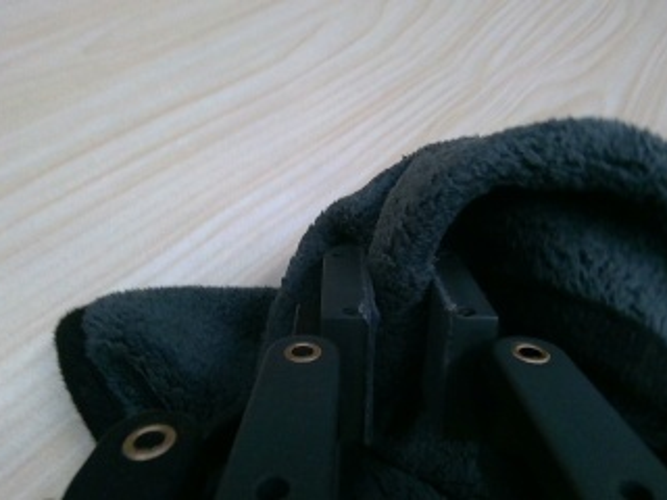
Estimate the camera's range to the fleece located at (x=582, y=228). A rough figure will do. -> Approximately 8 cm
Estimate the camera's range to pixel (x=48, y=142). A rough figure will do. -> Approximately 17 cm
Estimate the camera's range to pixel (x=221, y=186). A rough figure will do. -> Approximately 18 cm
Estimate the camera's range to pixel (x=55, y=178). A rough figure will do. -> Approximately 17 cm
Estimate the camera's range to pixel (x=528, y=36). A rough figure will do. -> Approximately 27 cm
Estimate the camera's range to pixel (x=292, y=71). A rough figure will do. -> Approximately 22 cm
